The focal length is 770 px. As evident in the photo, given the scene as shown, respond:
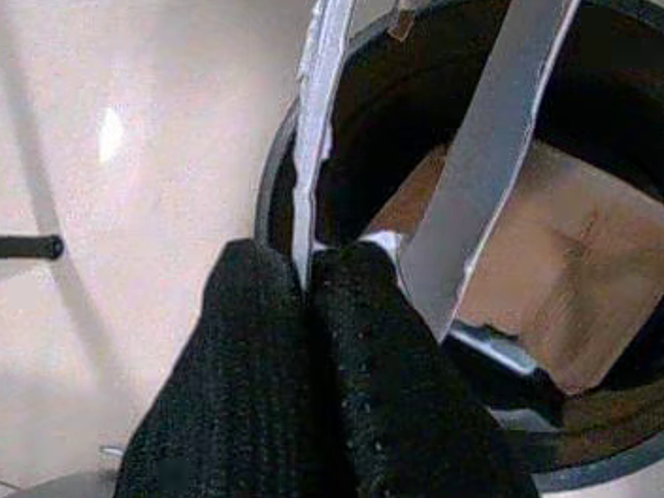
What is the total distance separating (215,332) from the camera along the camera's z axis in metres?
0.072

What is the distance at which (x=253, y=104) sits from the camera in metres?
0.706

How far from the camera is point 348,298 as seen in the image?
0.078m

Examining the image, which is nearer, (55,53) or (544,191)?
(544,191)

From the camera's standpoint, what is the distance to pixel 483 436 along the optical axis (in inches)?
2.53

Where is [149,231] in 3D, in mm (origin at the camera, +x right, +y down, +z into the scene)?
(-182, -17, 749)

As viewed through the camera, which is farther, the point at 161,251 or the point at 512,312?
the point at 161,251

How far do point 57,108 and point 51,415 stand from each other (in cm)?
32.7

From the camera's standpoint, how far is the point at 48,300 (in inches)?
31.21

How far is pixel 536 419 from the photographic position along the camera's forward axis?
22.11 inches

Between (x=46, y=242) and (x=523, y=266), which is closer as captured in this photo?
(x=523, y=266)

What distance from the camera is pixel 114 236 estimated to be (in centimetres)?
76.2

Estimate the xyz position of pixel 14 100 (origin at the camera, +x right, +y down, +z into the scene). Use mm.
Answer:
(-351, -163, 805)

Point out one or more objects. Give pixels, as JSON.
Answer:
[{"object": "scrap", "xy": [506, 104]}]

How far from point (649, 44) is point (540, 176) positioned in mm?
183

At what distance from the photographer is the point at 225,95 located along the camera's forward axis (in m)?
0.717

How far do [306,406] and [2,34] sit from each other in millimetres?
869

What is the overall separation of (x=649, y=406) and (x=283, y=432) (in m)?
0.405
